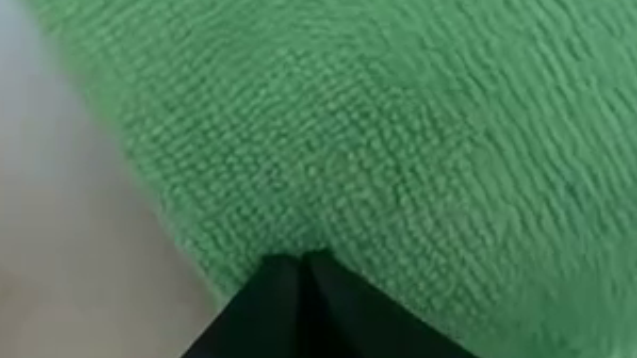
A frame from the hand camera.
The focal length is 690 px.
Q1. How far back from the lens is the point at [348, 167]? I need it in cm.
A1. The camera is 10.7 centimeters from the point at [348, 167].

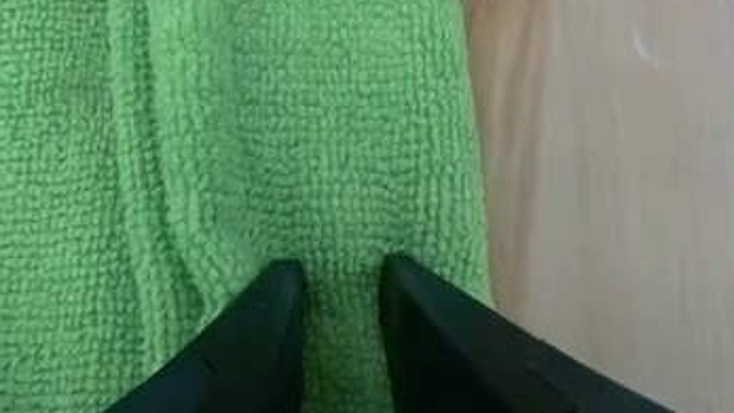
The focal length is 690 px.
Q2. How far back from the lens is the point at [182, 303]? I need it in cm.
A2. The camera is 11.7 centimeters from the point at [182, 303].

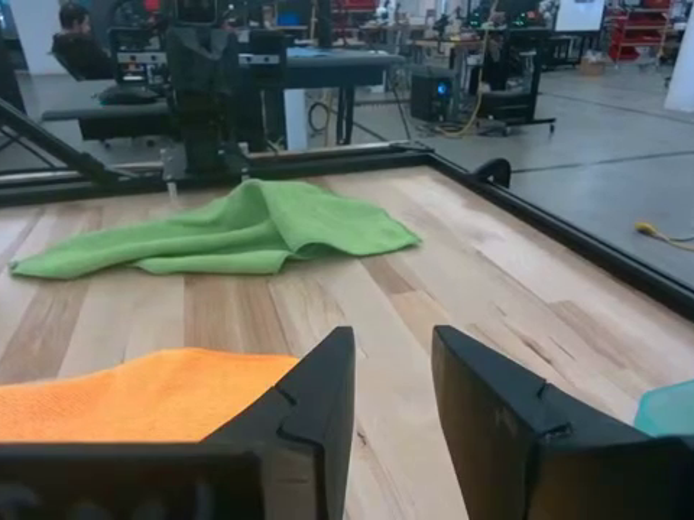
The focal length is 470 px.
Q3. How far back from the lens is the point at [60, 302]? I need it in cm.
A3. The camera is 42.0 centimeters from the point at [60, 302].

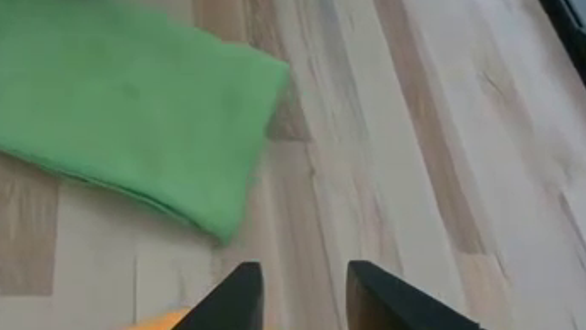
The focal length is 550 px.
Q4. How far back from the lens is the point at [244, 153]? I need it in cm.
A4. The camera is 37.2 centimeters from the point at [244, 153].

